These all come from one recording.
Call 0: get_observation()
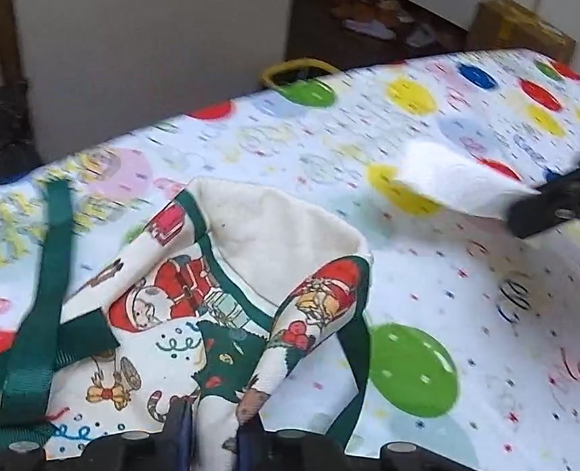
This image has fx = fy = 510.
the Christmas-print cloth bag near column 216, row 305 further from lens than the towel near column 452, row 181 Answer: no
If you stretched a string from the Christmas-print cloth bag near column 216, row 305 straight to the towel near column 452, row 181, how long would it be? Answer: 12.8 cm
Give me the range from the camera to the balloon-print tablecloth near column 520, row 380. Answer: 23.0 cm
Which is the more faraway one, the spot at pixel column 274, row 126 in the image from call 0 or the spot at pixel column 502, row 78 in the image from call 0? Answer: the spot at pixel column 502, row 78 in the image from call 0
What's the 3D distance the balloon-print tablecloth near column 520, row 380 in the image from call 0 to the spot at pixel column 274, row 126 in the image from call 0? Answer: 21.5 cm
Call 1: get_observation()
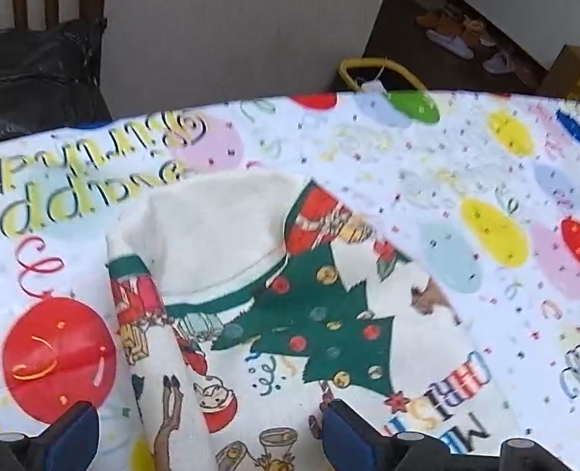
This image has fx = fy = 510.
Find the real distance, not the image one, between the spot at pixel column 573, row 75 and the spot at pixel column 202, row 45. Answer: 142.2 cm
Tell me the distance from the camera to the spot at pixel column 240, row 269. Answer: 19.0 cm
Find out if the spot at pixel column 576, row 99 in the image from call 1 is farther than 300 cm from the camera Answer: no
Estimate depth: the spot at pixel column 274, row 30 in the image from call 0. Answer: 126.5 cm
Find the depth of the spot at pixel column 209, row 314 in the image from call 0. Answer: 19.3 cm
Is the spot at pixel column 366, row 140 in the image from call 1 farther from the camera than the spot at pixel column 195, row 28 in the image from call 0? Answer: no
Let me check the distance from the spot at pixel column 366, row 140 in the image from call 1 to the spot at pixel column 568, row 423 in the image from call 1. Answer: 19.4 cm
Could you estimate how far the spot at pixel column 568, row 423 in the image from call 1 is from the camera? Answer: 21.7 cm
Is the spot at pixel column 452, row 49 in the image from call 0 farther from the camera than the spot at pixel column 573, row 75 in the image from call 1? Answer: yes
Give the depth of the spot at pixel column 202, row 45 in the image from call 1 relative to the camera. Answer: 103.3 cm
